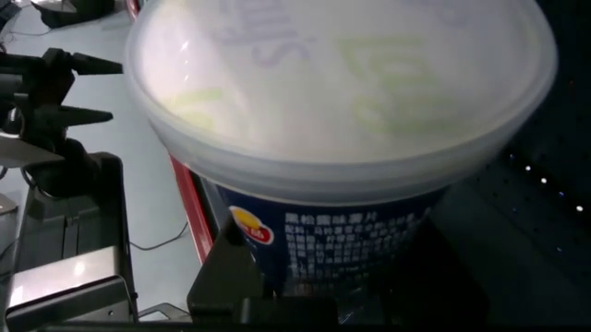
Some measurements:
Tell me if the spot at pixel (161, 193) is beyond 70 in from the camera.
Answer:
no
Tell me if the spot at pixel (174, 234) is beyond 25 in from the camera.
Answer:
yes
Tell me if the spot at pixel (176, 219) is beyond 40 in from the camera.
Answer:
yes
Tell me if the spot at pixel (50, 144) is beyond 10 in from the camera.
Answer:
yes
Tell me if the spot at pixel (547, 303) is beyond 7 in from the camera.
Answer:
yes
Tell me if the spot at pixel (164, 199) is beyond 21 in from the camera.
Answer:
yes
